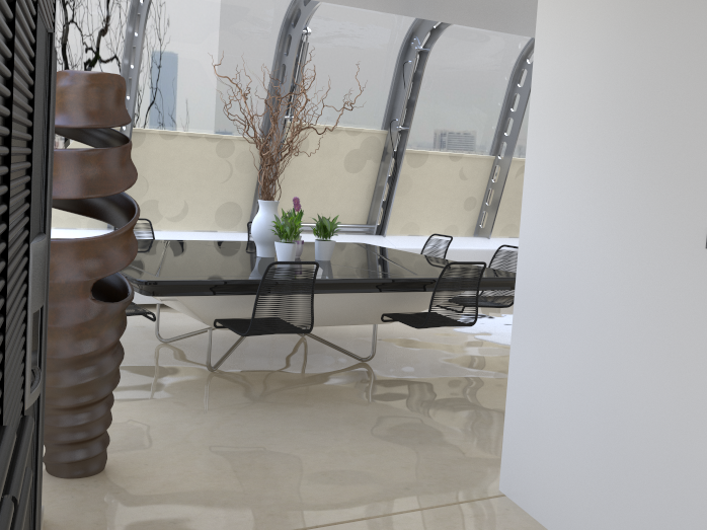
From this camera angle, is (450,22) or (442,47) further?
(442,47)

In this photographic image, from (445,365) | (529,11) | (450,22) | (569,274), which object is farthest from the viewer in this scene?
(450,22)

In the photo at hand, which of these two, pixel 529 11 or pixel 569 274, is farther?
pixel 529 11

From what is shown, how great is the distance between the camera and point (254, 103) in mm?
9150

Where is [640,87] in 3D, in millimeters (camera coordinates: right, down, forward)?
(1055, -651, 3298)

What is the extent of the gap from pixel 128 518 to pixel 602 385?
197 cm

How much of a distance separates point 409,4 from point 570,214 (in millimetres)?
4412

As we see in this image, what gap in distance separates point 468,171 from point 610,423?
7.56 metres

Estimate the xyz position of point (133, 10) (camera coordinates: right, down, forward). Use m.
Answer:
(-2.01, -2.32, 8.14)

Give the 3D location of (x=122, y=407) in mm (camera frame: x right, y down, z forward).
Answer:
(-1354, 834, 5257)

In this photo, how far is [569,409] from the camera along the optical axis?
3.71 meters

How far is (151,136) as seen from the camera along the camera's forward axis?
8693 mm

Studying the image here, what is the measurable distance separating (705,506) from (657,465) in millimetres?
261

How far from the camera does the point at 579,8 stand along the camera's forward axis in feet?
12.2

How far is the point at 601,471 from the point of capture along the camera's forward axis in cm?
348

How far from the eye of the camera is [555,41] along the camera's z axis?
3.90 m

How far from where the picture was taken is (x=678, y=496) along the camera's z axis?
9.98 ft

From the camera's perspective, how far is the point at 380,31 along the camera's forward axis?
944 cm

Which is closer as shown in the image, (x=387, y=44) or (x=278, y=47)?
(x=278, y=47)

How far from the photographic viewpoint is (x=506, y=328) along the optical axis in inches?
347

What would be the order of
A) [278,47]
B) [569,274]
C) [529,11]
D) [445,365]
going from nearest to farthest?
[569,274] < [445,365] < [529,11] < [278,47]

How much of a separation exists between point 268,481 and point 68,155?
1736 millimetres

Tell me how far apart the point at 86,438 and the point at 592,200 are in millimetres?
2436
